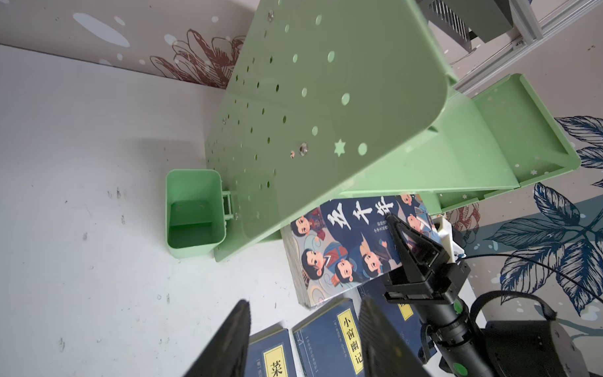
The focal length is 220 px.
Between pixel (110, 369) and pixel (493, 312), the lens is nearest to pixel (110, 369).
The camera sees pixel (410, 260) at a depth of 27.4 cm.
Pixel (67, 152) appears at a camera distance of 30.3 cm.
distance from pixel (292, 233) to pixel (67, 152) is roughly 32.7 cm
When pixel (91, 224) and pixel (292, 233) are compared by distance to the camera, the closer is pixel (292, 233).
